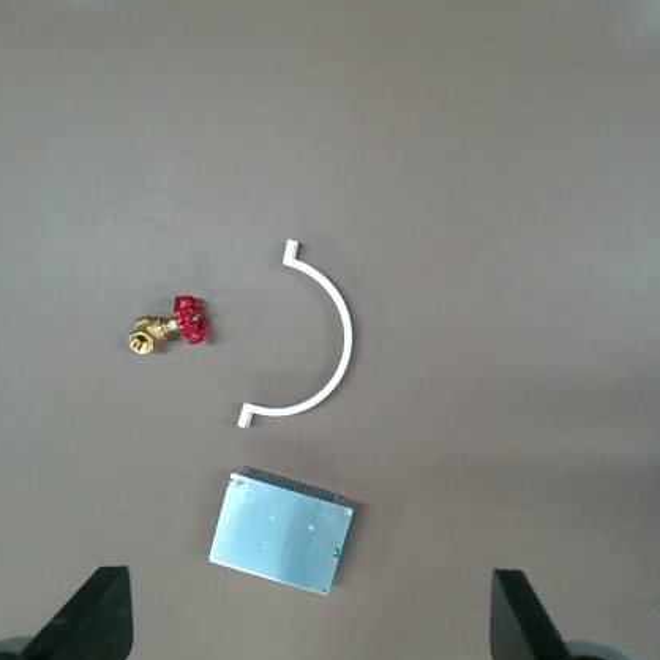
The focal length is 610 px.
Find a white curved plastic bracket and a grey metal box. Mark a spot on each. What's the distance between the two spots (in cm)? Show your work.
White curved plastic bracket: at (289, 261), depth ≈ 61.7 cm
Grey metal box: at (283, 529), depth ≈ 62.7 cm
Gap in the image plane ≈ 27.3 cm
Depth gap = 62.7 − 61.7 = 1.0 cm
Total distance = √(gap in the image plane² + depth gap²) = √(27.3² + 1.0²) = 27.3 cm
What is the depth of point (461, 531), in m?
0.66
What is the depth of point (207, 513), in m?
0.67
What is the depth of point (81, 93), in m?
0.62
